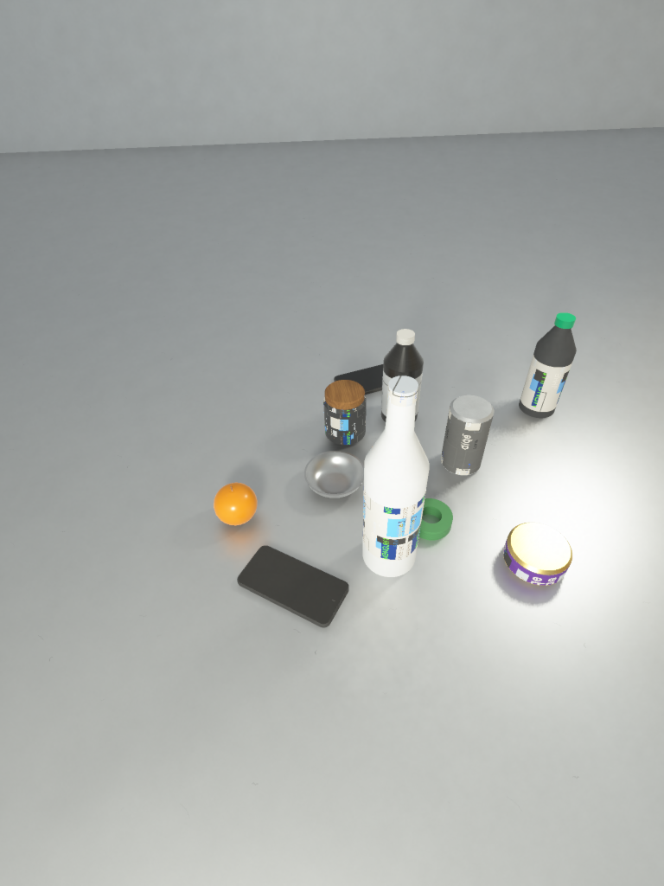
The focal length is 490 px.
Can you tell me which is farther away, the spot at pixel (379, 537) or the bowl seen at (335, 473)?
The bowl seen at (335, 473)
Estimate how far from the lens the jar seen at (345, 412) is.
81.1 cm
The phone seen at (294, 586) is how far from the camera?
66.0 cm
